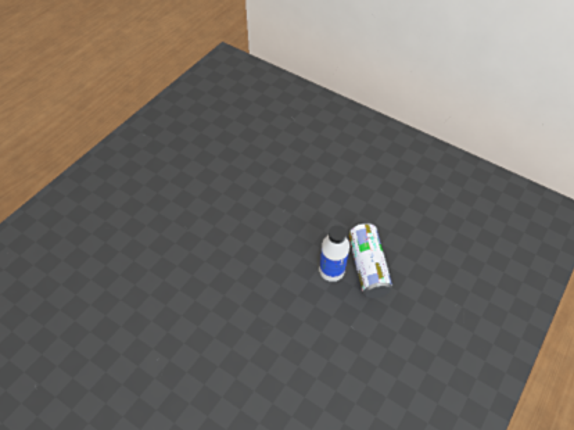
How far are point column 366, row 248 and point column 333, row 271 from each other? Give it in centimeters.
7.3
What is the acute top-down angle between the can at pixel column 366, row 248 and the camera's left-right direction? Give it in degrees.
82
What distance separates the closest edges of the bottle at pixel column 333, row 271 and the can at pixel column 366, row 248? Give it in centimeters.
1.8
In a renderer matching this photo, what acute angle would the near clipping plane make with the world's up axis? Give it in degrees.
53
